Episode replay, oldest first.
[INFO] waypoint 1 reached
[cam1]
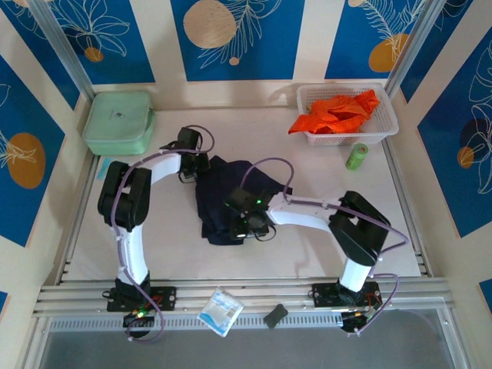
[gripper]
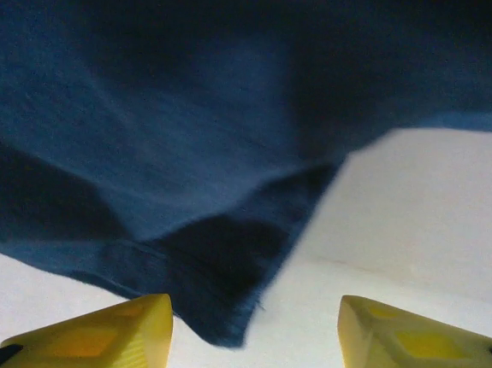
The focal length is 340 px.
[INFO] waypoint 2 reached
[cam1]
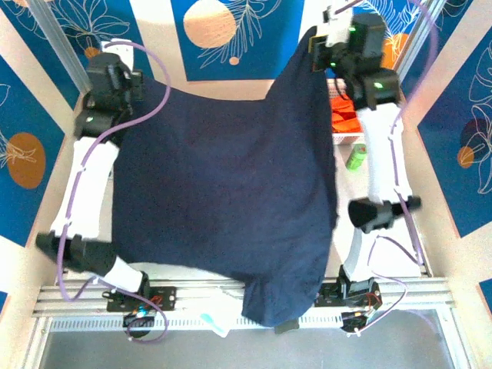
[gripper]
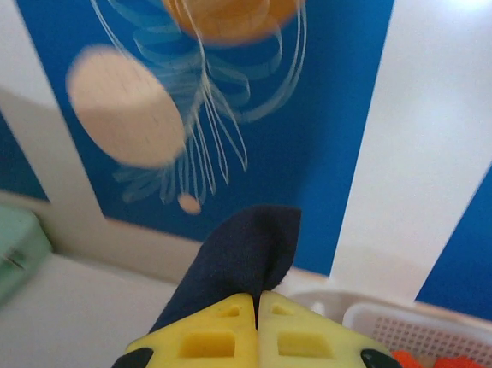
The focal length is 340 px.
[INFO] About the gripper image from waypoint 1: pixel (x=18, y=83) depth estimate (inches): 4.3
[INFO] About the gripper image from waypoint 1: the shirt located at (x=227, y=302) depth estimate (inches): 4.5
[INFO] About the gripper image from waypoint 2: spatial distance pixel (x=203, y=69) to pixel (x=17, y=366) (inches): 22.0
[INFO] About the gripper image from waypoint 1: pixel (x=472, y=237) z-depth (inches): 3.7
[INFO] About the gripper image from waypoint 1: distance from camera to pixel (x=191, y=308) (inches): 4.7
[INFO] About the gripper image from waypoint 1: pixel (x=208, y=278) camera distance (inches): 4.6
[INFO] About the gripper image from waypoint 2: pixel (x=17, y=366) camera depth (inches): 21.2
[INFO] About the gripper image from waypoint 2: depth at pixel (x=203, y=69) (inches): 14.4
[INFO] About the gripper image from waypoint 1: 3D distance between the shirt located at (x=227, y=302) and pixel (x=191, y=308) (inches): 0.6
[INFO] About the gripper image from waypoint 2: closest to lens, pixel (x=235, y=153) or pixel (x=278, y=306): pixel (x=278, y=306)
